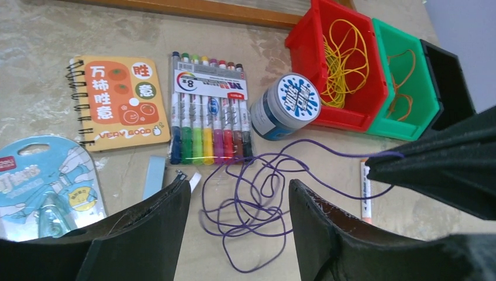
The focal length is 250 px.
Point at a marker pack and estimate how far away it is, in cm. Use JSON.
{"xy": [210, 121], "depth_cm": 30.1}
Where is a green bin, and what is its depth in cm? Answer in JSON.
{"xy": [395, 41], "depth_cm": 43.5}
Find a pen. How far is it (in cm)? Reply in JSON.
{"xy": [174, 115], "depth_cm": 28.2}
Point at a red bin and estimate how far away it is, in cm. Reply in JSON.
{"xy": [352, 118], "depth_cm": 36.8}
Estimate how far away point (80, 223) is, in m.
0.22
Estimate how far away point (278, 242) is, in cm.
30.3
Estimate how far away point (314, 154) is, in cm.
36.8
